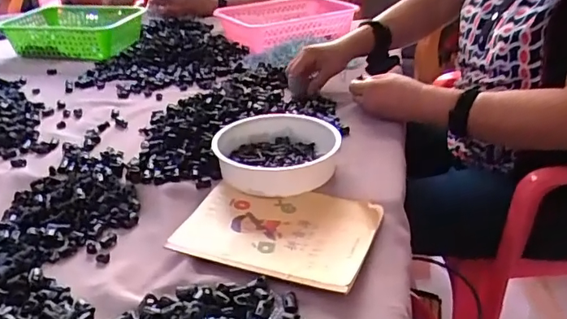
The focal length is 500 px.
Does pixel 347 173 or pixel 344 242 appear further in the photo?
pixel 347 173

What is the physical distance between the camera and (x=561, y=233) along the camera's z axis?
2.524 ft

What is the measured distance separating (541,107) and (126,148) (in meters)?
0.57

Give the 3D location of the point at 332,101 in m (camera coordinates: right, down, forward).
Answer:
(0.084, -0.099, 0.860)

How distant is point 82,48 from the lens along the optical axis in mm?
1105

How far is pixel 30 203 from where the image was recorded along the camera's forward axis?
2.041 ft

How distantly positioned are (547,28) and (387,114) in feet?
0.81

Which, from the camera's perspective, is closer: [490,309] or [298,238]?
[298,238]

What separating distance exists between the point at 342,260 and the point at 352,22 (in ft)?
3.10

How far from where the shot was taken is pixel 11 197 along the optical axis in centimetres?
63.9

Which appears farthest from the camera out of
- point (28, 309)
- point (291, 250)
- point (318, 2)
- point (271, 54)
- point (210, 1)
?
point (210, 1)

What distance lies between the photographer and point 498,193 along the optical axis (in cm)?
81.3

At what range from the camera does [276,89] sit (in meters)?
0.90

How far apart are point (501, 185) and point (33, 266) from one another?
0.68 metres

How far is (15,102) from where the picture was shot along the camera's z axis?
34.09 inches

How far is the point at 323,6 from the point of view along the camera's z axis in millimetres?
1226

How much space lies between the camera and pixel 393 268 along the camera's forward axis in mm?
525

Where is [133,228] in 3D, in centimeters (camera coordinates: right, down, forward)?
(-17.8, 8.1, 59.7)

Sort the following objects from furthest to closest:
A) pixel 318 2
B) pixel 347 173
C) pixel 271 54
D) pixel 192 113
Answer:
pixel 318 2 > pixel 271 54 > pixel 192 113 > pixel 347 173

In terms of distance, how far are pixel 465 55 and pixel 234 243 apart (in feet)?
1.94

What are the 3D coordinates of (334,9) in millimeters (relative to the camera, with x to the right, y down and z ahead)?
(125, -368, 1238)

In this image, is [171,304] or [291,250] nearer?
[171,304]

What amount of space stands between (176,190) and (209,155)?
0.208 ft
